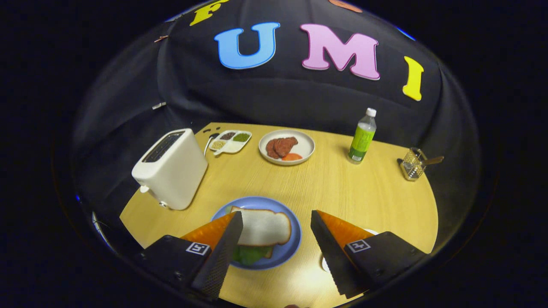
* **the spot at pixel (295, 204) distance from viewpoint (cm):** 33.5
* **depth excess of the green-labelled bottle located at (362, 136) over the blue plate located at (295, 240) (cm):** 12.8
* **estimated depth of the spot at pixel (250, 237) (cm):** 24.0
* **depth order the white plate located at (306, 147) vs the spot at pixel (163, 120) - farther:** spot at pixel (163, 120)
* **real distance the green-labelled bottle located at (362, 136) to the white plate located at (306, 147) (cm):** 21.9
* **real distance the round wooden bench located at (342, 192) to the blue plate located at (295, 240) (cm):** 19.8
